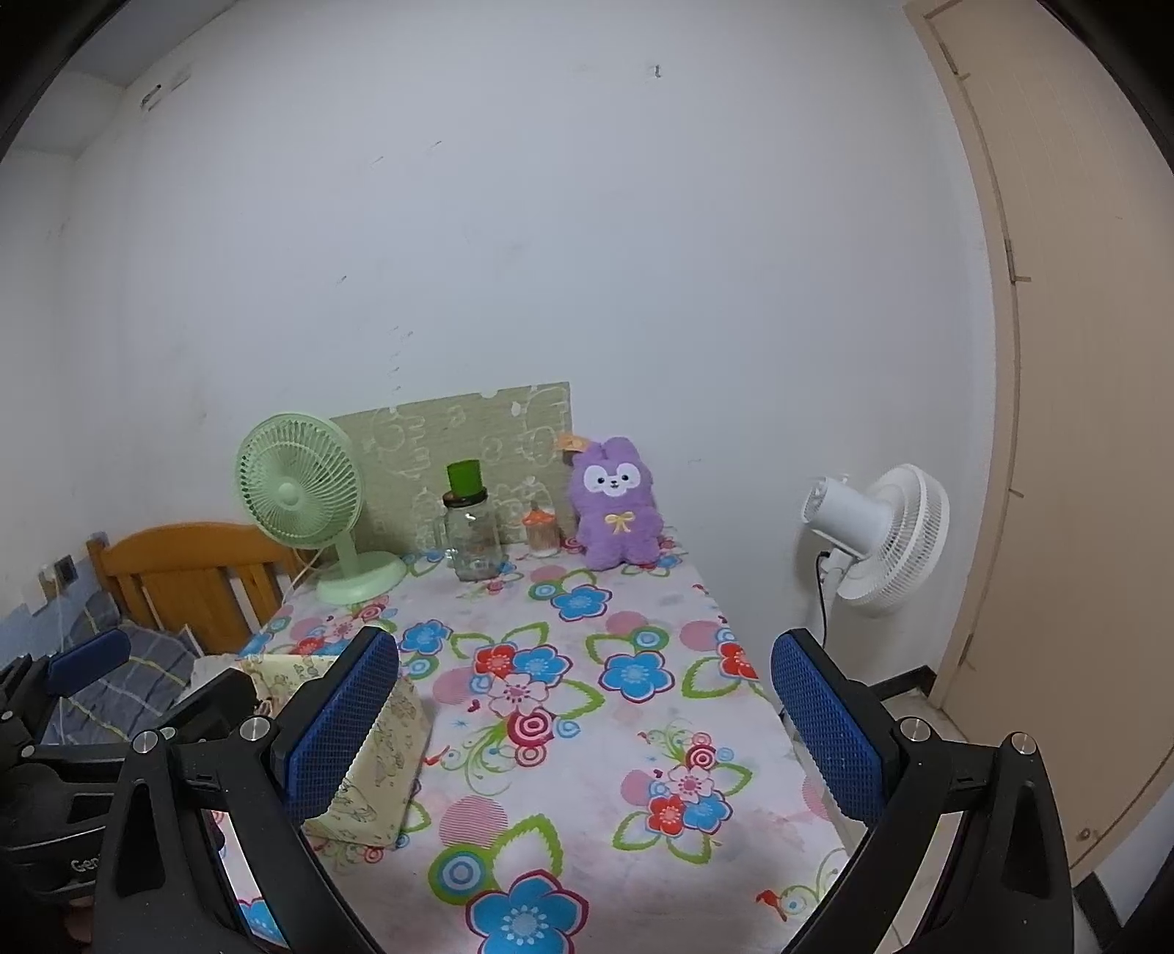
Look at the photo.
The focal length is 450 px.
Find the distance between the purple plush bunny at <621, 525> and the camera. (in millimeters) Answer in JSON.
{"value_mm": 699}
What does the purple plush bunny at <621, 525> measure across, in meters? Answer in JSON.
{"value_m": 0.124}
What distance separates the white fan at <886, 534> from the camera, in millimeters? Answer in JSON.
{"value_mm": 660}
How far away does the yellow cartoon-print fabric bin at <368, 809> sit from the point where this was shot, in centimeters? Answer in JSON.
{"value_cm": 24.6}
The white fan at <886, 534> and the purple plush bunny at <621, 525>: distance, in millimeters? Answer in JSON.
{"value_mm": 472}
